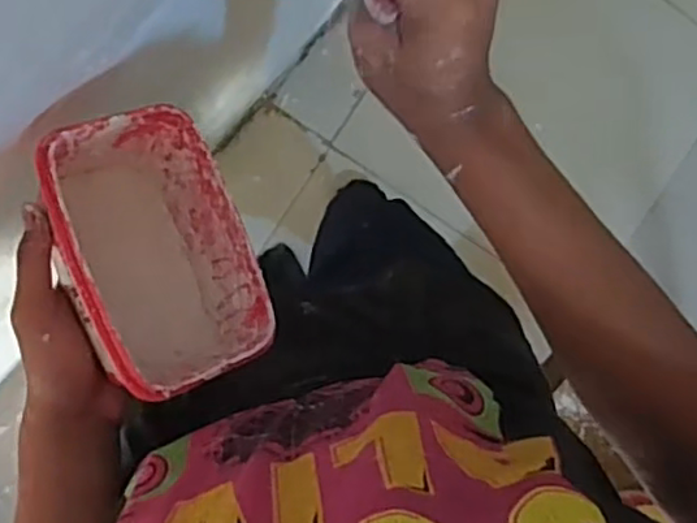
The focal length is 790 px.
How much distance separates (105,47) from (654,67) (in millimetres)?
1460

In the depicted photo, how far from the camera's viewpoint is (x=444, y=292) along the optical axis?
0.586 m

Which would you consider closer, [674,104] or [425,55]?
[425,55]

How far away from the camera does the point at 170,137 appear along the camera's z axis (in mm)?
498

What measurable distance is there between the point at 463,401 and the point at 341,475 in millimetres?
85

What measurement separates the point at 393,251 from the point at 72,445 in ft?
0.989

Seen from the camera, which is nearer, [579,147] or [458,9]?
[458,9]

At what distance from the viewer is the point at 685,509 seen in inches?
16.04

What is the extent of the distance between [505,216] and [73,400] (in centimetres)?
27.6

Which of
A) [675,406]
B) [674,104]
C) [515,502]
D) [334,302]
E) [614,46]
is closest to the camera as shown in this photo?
[515,502]

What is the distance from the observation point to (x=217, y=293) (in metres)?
0.519

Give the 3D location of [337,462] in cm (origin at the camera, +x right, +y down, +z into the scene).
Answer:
(-0.5, 8.9, 35.3)

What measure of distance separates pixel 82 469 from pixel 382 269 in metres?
0.269

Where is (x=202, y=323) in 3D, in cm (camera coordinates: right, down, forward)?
(-9.8, 4.1, 53.0)

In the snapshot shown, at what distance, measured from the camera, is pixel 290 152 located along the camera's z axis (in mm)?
1523

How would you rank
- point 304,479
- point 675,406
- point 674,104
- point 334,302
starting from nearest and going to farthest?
point 304,479, point 675,406, point 334,302, point 674,104

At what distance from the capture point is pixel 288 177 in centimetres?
152.2

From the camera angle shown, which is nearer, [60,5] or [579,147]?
[60,5]

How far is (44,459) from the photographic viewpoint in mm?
466

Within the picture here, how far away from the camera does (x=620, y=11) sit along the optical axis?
148.0 cm

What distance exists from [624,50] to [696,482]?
49.58 inches

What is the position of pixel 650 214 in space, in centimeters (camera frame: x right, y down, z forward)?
(59.3, -9.3, 156.9)

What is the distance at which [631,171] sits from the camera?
5.081 feet
